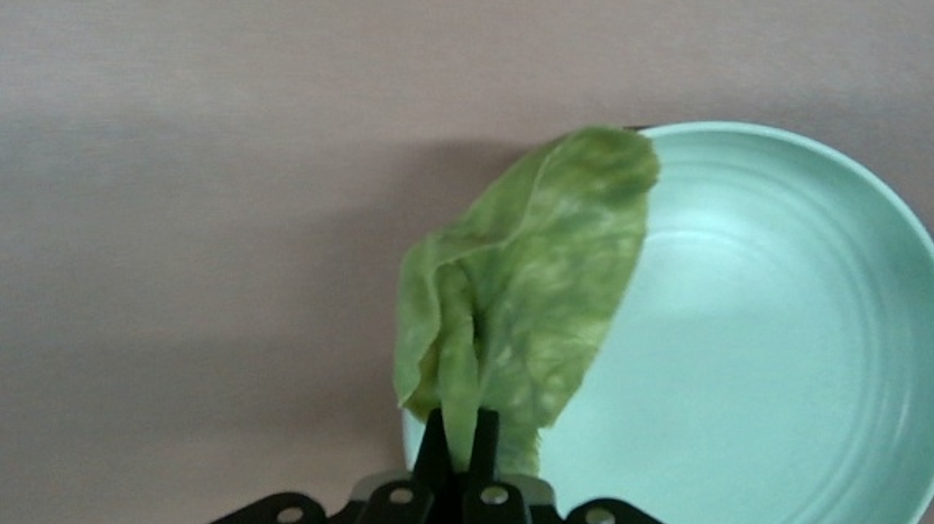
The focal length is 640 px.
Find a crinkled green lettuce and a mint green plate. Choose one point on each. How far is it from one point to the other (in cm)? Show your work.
Crinkled green lettuce: at (510, 291), depth ~ 15.4 cm
Mint green plate: at (767, 403), depth ~ 23.6 cm
Difference across the image ~ 10.9 cm
Depth difference = 23.6 - 15.4 = 8.2 cm
Total distance = sqrt(difference across the image**2 + depth difference**2) = sqrt(10.9**2 + 8.2**2) = 13.6 cm
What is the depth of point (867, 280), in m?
0.23
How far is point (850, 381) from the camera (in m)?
0.24
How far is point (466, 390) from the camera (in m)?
0.15
